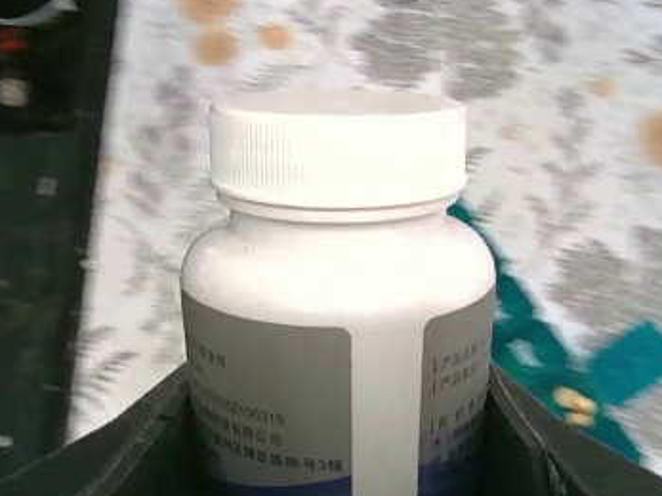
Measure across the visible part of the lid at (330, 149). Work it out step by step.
Real size ≈ 3.7 cm
Endpoints: (210, 149), (464, 149)
Size in pixels = 464 - 210 = 254 px
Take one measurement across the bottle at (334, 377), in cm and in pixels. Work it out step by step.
Real size ≈ 4.7 cm
Endpoints: (189, 377), (487, 377)
Size in pixels = 487 - 189 = 298 px
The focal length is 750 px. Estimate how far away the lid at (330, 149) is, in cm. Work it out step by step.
Distance = focal length * real size / size in pixels = 750 * 3.7 / 254 = 10.9 cm
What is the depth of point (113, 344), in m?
0.40
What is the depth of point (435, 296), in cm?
10.6
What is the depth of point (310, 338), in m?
0.10
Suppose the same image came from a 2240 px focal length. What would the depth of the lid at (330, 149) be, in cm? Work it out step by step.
Distance = focal length * real size / size in pixels = 2240 * 3.7 / 254 = 32.6 cm
